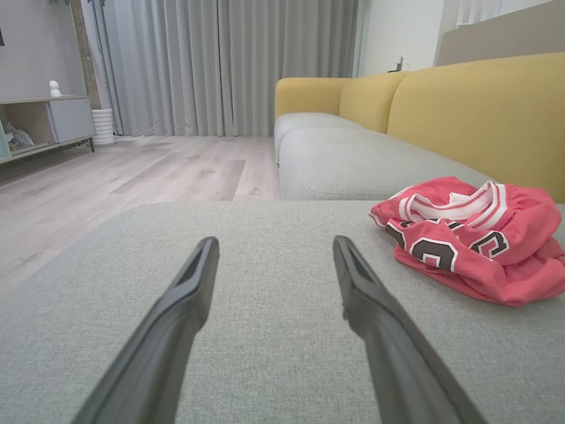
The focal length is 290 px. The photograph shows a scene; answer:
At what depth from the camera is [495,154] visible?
33.82 inches

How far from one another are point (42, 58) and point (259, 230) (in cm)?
319.3

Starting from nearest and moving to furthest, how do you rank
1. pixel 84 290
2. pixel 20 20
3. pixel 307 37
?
pixel 84 290
pixel 20 20
pixel 307 37

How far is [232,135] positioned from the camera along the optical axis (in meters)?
3.746

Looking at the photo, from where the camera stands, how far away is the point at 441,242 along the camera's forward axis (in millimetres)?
270

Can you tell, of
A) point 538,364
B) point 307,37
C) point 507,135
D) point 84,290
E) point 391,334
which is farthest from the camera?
point 307,37

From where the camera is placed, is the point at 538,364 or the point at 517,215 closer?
the point at 538,364

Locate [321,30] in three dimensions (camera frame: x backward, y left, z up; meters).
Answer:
(-3.383, -0.452, 2.101)

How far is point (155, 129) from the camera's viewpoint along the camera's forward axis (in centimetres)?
367.8

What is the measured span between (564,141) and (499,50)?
2.847ft

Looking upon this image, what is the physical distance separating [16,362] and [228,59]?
378.8cm

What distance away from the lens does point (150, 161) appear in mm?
2403

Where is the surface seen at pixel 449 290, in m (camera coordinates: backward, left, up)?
(-0.271, -0.159, -0.075)

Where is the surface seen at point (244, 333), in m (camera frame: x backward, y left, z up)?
(-0.227, 0.031, -0.098)

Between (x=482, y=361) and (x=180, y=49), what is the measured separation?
397.6 centimetres

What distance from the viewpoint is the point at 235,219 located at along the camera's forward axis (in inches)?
16.57

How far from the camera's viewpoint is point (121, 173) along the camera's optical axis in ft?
6.702

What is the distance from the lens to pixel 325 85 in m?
2.756

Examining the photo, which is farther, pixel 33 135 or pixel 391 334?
pixel 33 135

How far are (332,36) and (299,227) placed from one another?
3702mm

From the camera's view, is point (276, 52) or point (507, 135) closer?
point (507, 135)

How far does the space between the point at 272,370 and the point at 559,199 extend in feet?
2.743

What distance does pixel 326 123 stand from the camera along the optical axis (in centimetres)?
181.5
